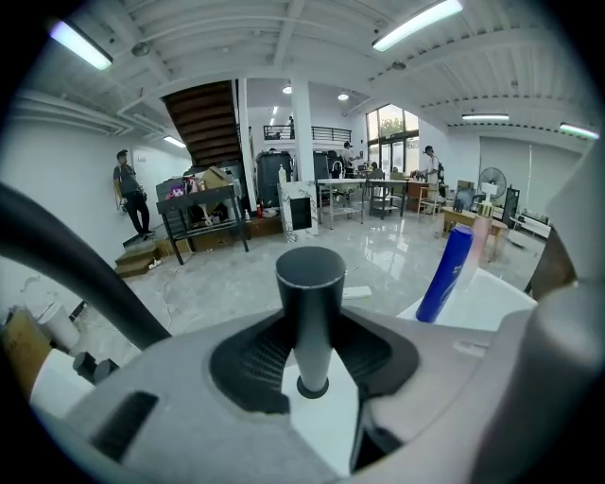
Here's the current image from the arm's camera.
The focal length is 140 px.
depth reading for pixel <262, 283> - 4.0ft
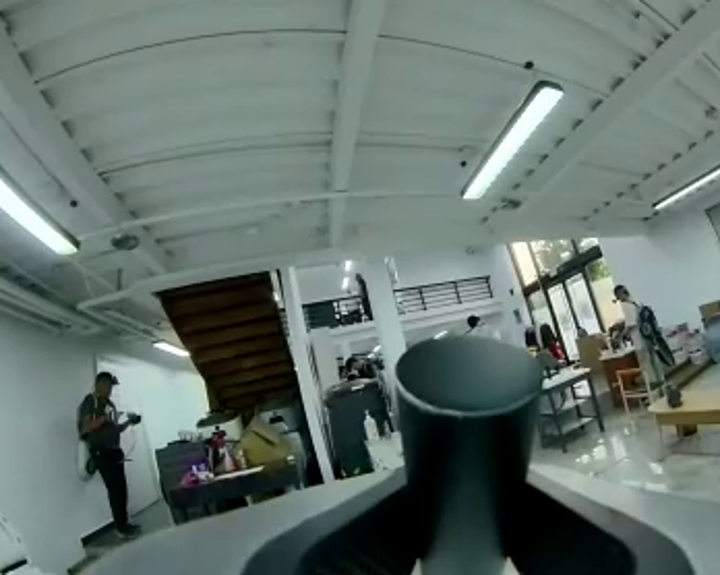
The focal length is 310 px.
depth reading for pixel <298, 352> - 10.5ft
